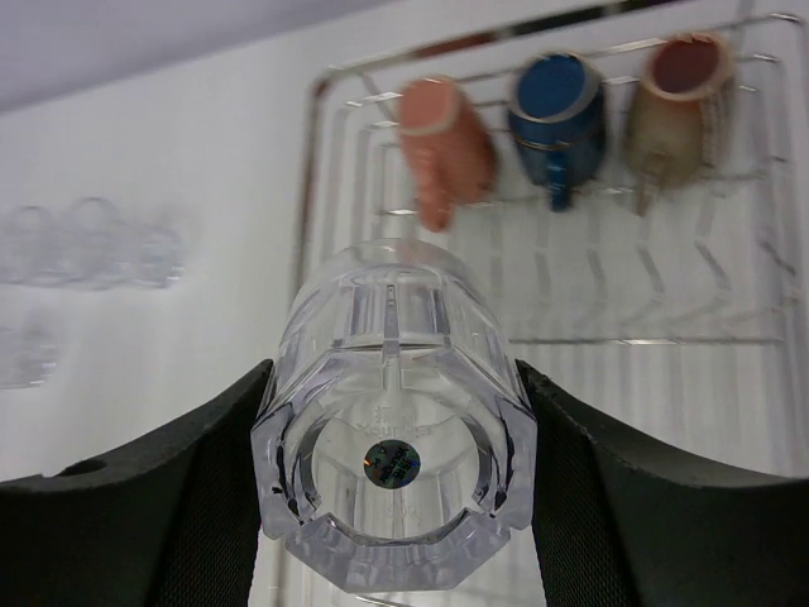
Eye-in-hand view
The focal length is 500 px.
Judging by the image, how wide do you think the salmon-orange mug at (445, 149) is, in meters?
0.065
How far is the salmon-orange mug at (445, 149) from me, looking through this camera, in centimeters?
32.1
